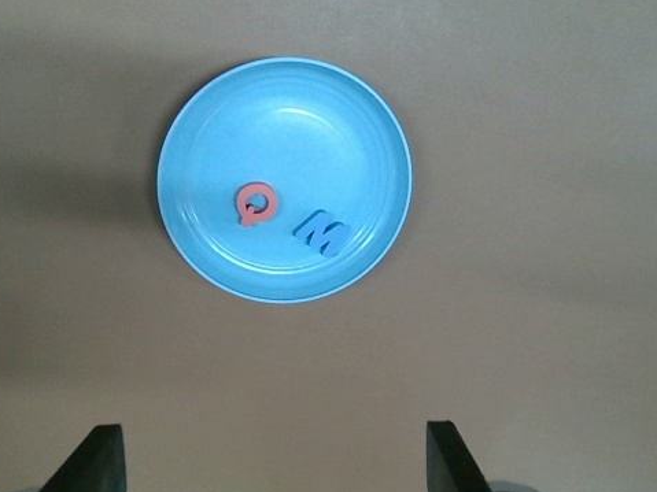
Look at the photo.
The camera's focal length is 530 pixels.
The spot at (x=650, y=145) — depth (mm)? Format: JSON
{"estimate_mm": 470}
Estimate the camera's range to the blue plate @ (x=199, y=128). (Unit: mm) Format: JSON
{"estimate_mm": 398}
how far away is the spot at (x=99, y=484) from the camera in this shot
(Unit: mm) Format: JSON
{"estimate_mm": 130}
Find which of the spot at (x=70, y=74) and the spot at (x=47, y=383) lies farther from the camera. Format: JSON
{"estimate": "spot at (x=47, y=383)"}
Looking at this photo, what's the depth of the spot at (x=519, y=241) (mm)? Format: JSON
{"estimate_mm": 487}
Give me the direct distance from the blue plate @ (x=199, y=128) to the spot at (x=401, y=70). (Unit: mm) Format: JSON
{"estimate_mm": 162}
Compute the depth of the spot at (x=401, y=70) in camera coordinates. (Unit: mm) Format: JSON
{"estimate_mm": 412}
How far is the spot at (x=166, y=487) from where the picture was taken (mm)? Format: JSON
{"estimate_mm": 536}
